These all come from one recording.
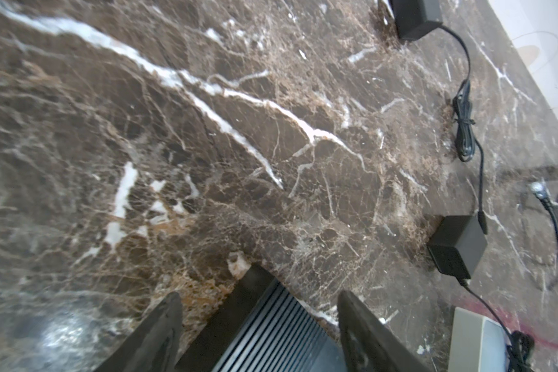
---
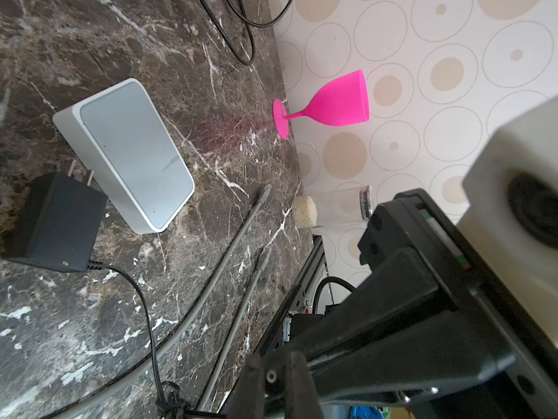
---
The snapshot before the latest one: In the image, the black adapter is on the right.
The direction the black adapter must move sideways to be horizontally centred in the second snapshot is right.
